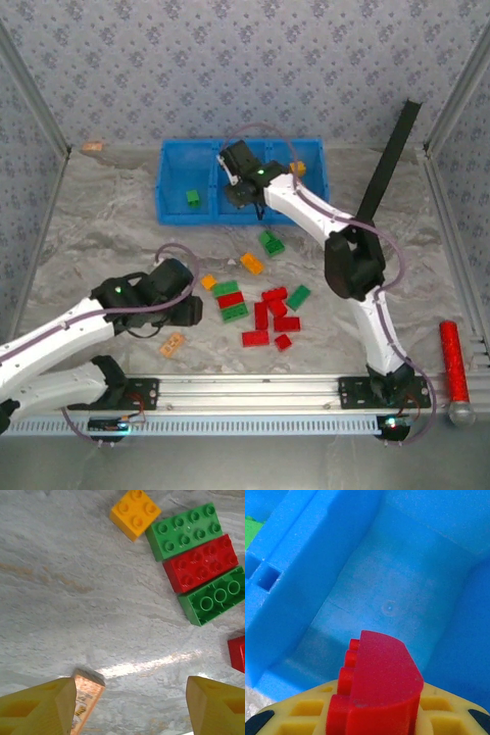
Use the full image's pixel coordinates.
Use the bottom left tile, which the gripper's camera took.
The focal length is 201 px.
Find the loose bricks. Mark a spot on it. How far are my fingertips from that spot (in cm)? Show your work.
Where the fingertips would meet: at (130, 688), depth ≈ 9.3 cm
Loose bricks: at (201, 562), depth ≈ 18.3 cm
Ahead = object depth - fingertip depth = 18.3 - 9.3 = 9.0 cm
Right of the fingertips ≈ 6.7 cm
Down from the fingertips ≈ -8.1 cm
Total distance = √(ahead² + right² + down²) = √(9.0² + 6.7² + (-8.1)²) = 13.8 cm
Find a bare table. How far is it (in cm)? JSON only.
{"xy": [38, 592], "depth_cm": 17.6}
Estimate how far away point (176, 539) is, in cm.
17.7
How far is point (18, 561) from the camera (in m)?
0.17
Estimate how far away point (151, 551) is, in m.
0.19
